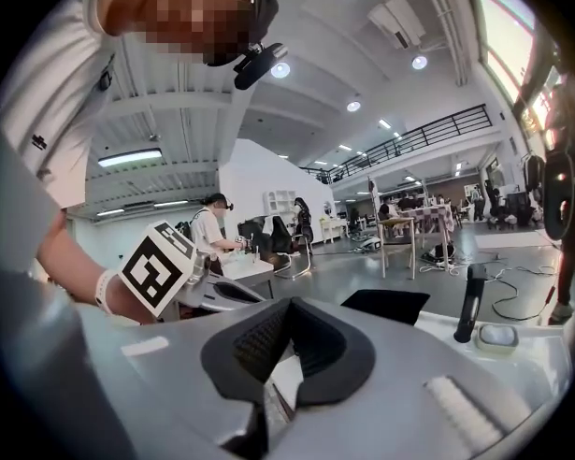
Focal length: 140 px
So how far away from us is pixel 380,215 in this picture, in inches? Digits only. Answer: 139.5
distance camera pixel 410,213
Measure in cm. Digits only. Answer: 131.3
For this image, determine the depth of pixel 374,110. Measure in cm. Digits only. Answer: 393.5
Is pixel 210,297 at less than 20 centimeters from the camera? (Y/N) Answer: Y
